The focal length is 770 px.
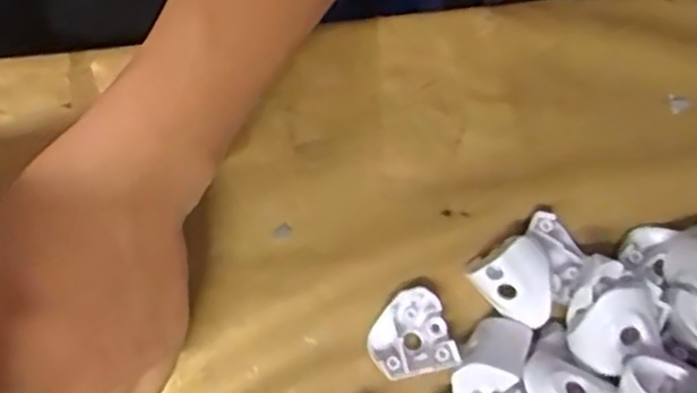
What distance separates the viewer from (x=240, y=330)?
1.052 ft

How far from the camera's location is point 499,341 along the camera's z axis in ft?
1.075

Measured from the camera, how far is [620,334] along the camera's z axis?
325 millimetres

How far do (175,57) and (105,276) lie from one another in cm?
7.5

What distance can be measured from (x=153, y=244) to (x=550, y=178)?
0.616ft

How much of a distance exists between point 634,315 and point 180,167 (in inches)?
7.19

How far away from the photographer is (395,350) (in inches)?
12.84

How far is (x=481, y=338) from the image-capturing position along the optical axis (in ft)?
1.084

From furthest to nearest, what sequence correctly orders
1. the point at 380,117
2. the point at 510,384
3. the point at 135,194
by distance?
the point at 380,117 > the point at 510,384 > the point at 135,194

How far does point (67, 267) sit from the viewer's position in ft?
0.739

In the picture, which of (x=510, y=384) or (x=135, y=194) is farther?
(x=510, y=384)

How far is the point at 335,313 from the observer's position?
1.080 feet

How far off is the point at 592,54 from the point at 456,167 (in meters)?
0.081

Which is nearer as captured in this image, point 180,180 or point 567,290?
point 180,180

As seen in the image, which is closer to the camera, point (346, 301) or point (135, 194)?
point (135, 194)

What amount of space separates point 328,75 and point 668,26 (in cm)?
15.6

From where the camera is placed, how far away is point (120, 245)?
0.233 meters

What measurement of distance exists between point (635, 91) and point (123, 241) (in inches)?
9.69

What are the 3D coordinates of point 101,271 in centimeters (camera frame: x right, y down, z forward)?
(-7.7, 2.4, 22.9)

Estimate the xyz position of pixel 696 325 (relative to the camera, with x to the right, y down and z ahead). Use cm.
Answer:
(12.8, 4.8, 33.5)

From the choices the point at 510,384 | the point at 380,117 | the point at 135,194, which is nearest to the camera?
the point at 135,194

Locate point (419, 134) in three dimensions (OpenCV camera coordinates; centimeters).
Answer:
(2.8, -2.8, 35.0)

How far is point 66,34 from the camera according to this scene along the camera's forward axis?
389 millimetres
